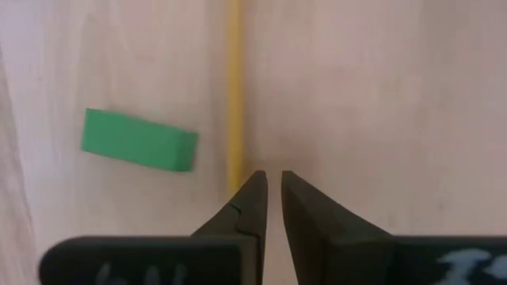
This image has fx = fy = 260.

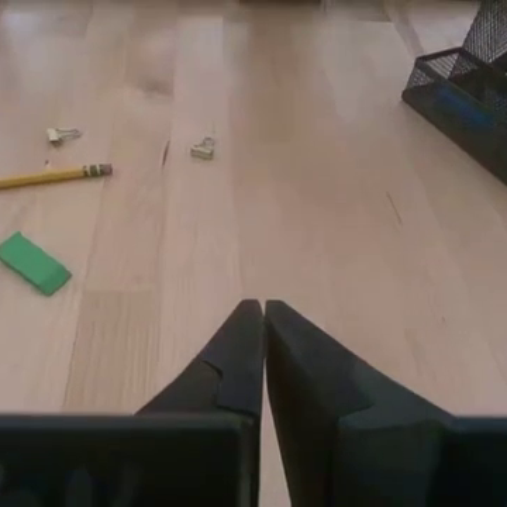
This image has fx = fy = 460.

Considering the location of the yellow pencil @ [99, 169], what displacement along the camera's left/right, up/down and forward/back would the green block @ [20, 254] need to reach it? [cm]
3.5 cm right / 6.1 cm up / 5.2 cm forward

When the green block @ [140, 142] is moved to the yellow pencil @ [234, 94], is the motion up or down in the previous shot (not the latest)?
Up

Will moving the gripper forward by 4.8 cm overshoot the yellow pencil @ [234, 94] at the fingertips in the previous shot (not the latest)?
Yep

